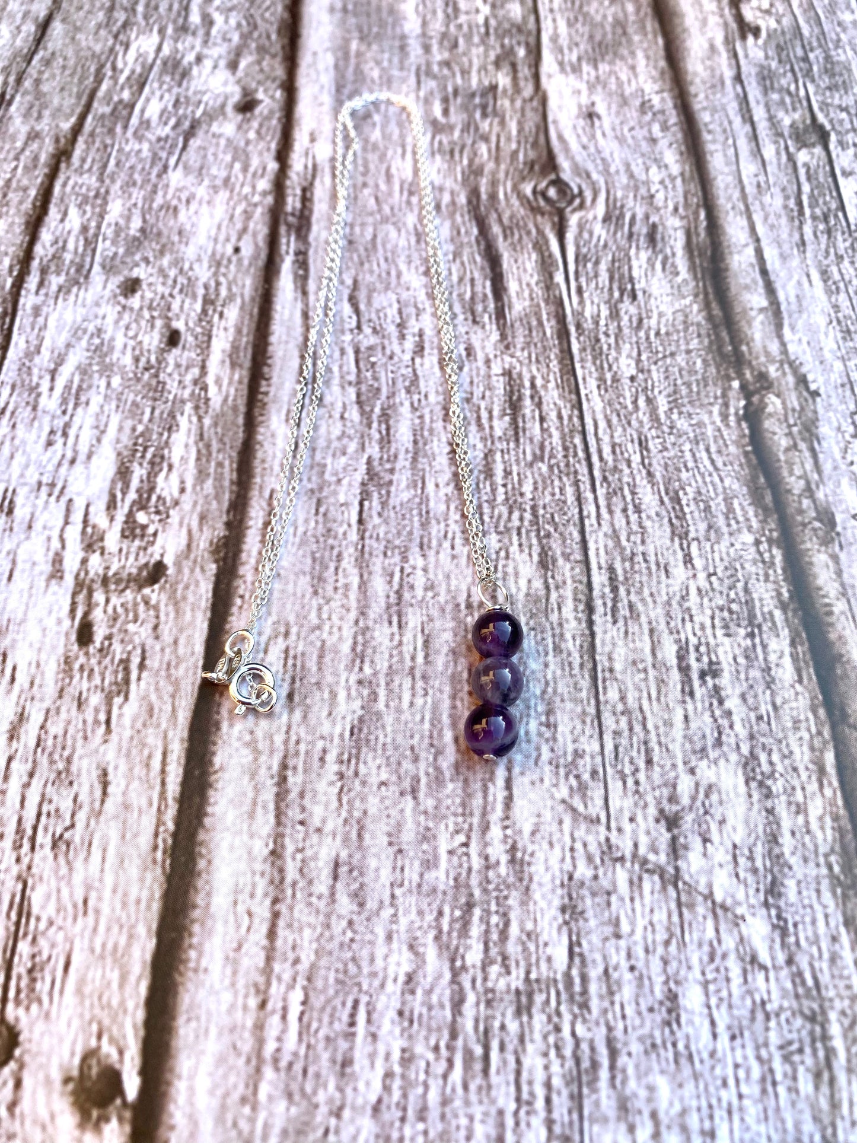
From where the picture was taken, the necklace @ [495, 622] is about 19.7 centimeters away.
